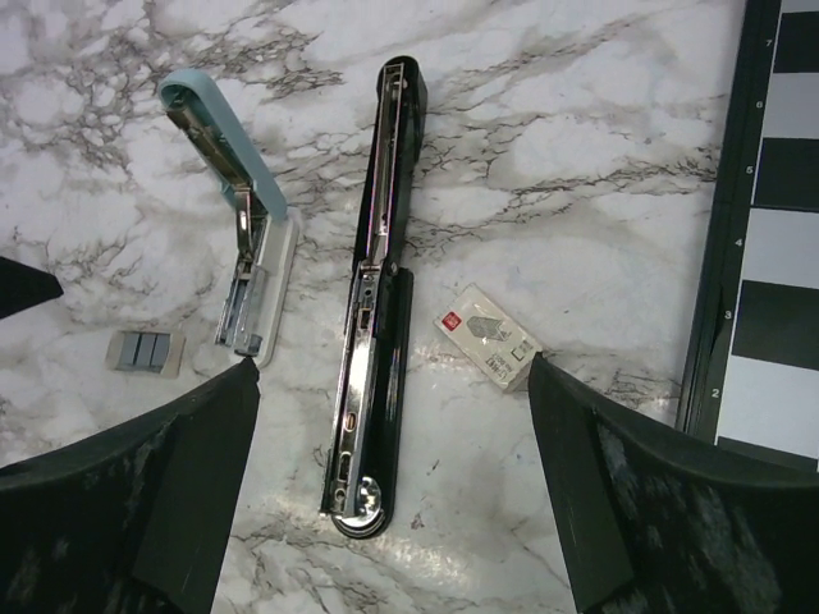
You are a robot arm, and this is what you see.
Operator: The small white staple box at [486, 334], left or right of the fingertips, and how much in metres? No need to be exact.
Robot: Right by 0.05 m.
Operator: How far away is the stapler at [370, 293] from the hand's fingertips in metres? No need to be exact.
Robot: 0.14 m.
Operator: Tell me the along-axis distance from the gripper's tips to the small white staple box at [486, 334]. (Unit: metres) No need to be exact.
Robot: 0.08 m.
